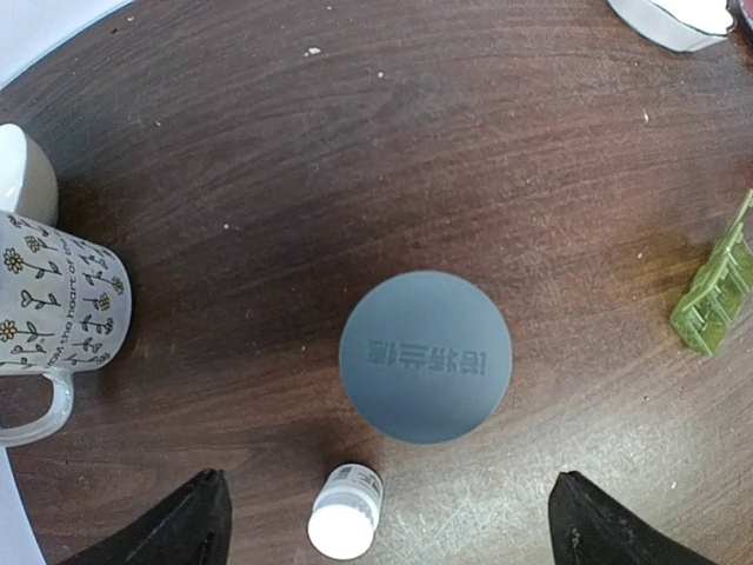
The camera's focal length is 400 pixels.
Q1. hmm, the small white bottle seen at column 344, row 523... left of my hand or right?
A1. The answer is left.

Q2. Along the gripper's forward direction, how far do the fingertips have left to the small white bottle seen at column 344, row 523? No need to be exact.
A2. 3 cm in the pointing direction.

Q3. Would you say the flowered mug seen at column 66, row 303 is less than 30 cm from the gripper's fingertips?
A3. yes

